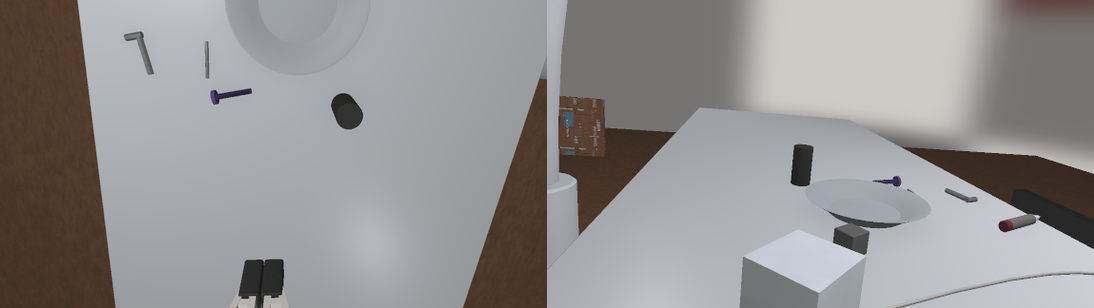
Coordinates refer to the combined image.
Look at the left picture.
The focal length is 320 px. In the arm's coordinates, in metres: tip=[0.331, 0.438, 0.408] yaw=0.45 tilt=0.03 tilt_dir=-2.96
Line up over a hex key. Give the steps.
Hex key: pixel (142, 48)
Where the gripper would land: (289, 107)
Gap right in the image ≈ -0.185 m
Gap up in the image ≈ 0.083 m
Image right, in the arm's axes = (cos(yaw), sin(yaw)) = (cos(0.45), sin(0.45)) = (0.900, 0.435)
Image up, in the arm's axes = (-sin(yaw), cos(yaw)) = (-0.435, 0.900)
Move = gap right · image right + gap up · image up = -0.185 · (0.900, 0.435) + 0.083 · (-0.435, 0.900) = (-0.203, -0.006) m
New position = tip + move = (0.331, 0.438) + (-0.203, -0.006) = (0.128, 0.432) m
Distance to move = √((-0.203)² + (-0.006)²) = 0.203 m
Lined up to begin with (within 0.02 m)? 0.203 ≥ 0.02, so no
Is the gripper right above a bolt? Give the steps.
Bolt: pixel (226, 95)
Where the gripper would land: (289, 107)
Gap right in the image ≈ -0.081 m
Gap up in the image ≈ 0.020 m
Image right, in the arm's axes = (cos(yaw), sin(yaw)) = (cos(0.45), sin(0.45)) = (0.900, 0.435)
Image up, in the arm's axes = (-sin(yaw), cos(yaw)) = (-0.435, 0.900)
Move = gap right · image right + gap up · image up = -0.081 · (0.900, 0.435) + 0.020 · (-0.435, 0.900) = (-0.082, -0.017) m
New position = tip + move = (0.331, 0.438) + (-0.082, -0.017) = (0.249, 0.421) m
Distance to move = √((-0.082)² + (-0.017)²) = 0.084 m
Lined up (within 0.02 m)? 0.084 ≥ 0.02, so no
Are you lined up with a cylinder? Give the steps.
Cylinder: pixel (347, 111)
Where the gripper would land: (289, 107)
Gap right in the image ≈ 0.071 m
Gap up in the image ≈ 0.009 m
Image right, in the arm's axes = (cos(yaw), sin(yaw)) = (cos(0.45), sin(0.45)) = (0.900, 0.435)
Image up, in the arm's axes = (-sin(yaw), cos(yaw)) = (-0.435, 0.900)
Move = gap right · image right + gap up · image up = 0.071 · (0.900, 0.435) + 0.009 · (-0.435, 0.900) = (0.060, 0.039) m
New position = tip + move = (0.331, 0.438) + (0.060, 0.039) = (0.391, 0.477) m
Distance to move = √(0.060² + 0.039²) = 0.072 m
Lined up (within 0.02 m)? 0.072 ≥ 0.02, so no
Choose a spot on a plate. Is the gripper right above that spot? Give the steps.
Plate: pixel (297, 16)
Where the gripper would land: (289, 107)
Gap right in the image ≈ 0.014 m
Gap up in the image ≈ 0.116 m
Image right, in the arm's axes = (cos(yaw), sin(yaw)) = (cos(0.45), sin(0.45)) = (0.900, 0.435)
Image up, in the arm's axes = (-sin(yaw), cos(yaw)) = (-0.435, 0.900)
Move = gap right · image right + gap up · image up = 0.014 · (0.900, 0.435) + 0.116 · (-0.435, 0.900) = (-0.038, 0.110) m
New position = tip + move = (0.331, 0.438) + (-0.038, 0.110) = (0.293, 0.548) m
Distance to move = √((-0.038)² + 0.110²) = 0.116 m
Lined up (within 0.02 m)? 0.116 ≥ 0.02, so no
